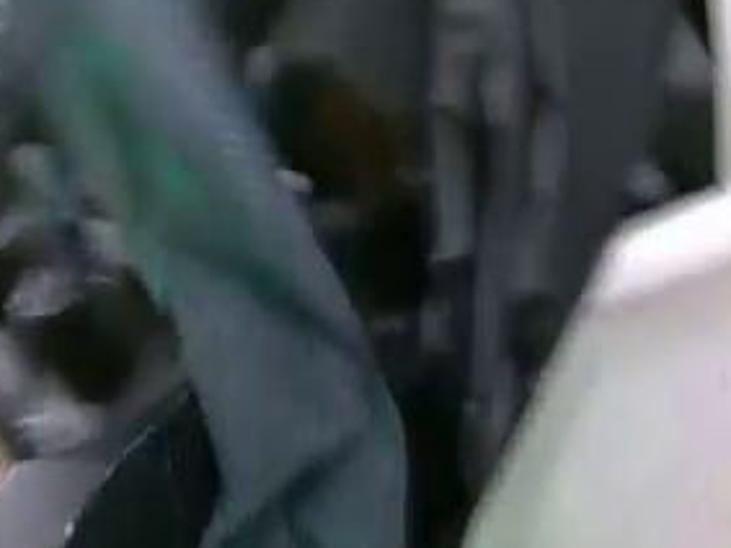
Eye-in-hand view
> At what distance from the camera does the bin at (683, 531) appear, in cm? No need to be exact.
about 21 cm
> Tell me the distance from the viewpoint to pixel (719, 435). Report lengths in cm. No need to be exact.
about 20 cm
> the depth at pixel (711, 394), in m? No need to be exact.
about 0.19 m
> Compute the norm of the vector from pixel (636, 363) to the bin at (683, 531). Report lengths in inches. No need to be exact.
about 2 in
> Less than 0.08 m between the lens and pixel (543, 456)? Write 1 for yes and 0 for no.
0
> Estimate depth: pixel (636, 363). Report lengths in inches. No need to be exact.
about 7 in
